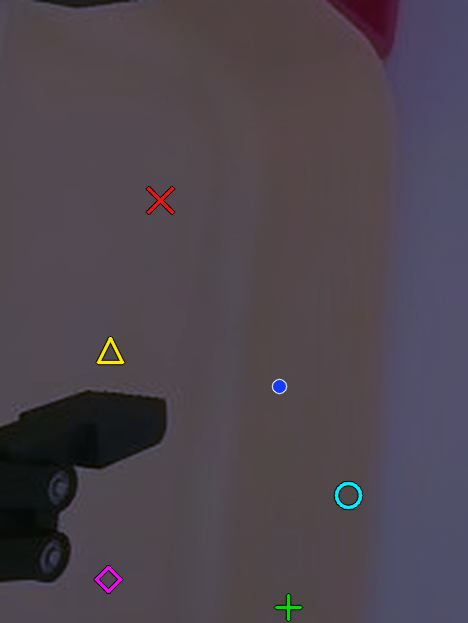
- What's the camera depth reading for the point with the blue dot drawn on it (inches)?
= 17.4
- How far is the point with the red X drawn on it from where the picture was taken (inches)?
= 15.9
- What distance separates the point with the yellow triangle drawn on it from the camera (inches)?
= 15.3
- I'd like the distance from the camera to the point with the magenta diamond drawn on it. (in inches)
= 15.8
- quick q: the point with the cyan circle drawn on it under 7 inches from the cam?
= no
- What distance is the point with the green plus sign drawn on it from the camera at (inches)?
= 17.5
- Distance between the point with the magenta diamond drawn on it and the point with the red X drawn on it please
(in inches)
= 6.0
